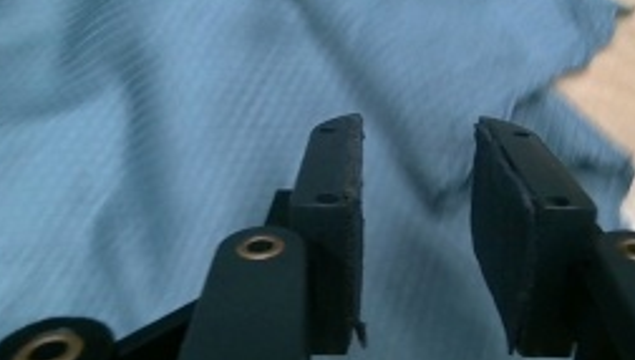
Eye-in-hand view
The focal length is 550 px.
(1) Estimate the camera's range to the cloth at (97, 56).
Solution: It's about 5.8 inches away.
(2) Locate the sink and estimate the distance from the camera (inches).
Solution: There isn't a sink in this view.
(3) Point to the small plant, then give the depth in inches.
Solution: I can't see the small plant here.
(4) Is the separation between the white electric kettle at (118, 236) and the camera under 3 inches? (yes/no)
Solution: I can't see the white electric kettle here.
